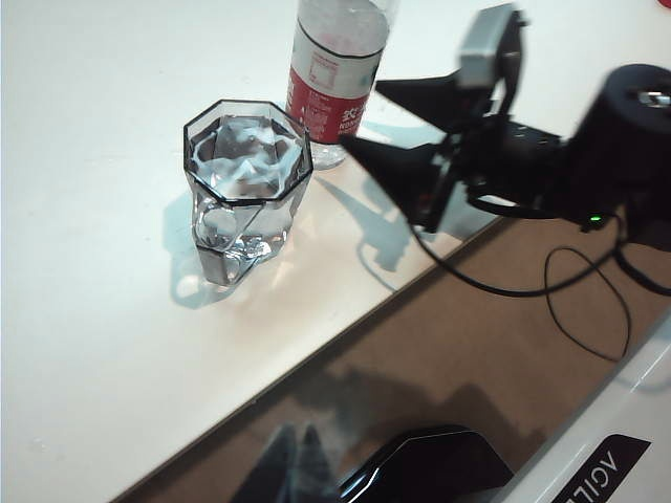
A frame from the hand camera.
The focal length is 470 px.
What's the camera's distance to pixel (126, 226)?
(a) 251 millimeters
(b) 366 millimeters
(b)
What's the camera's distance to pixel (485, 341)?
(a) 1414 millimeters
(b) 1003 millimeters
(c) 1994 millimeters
(b)
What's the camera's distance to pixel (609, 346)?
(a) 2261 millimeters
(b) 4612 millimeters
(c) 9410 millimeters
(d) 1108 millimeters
(d)
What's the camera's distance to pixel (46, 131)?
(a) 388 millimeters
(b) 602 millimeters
(a)
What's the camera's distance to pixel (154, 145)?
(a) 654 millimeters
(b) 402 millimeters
(b)
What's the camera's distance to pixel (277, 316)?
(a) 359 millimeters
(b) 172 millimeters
(a)
